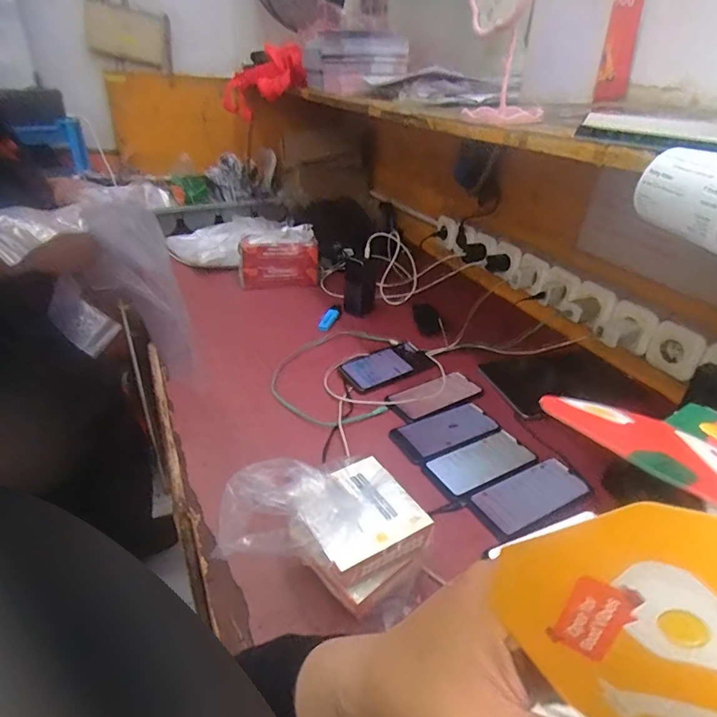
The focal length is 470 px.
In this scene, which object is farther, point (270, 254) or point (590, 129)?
point (270, 254)

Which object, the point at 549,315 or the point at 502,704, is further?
the point at 549,315

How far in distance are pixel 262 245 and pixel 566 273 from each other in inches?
25.01

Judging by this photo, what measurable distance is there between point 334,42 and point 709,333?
2.751 feet

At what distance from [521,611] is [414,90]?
80.5 centimetres

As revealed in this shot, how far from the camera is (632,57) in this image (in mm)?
779

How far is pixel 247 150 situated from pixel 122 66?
41.4 centimetres

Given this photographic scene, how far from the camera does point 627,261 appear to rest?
85.2cm

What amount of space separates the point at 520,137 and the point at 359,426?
0.450 meters

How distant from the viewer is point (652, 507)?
12.4cm

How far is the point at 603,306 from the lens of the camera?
33.78 inches

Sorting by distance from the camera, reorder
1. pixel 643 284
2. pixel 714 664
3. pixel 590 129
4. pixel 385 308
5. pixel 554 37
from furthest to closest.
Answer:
1. pixel 385 308
2. pixel 643 284
3. pixel 554 37
4. pixel 590 129
5. pixel 714 664

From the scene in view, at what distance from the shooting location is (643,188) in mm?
389

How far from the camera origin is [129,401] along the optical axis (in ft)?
2.502

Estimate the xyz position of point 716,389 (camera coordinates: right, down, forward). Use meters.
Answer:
(0.523, 0.045, 0.695)

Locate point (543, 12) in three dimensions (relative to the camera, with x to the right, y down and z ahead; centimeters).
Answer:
(25.0, -46.8, 64.1)

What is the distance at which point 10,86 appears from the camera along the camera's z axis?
4.175ft

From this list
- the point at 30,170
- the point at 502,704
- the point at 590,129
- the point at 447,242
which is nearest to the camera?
the point at 502,704

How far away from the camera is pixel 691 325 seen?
0.771 meters

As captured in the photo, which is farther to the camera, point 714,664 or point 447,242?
point 447,242

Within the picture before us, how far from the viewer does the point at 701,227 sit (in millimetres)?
348

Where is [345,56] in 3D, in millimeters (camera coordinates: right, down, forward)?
(-24, -555, 872)

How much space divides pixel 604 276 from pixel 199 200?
3.472ft
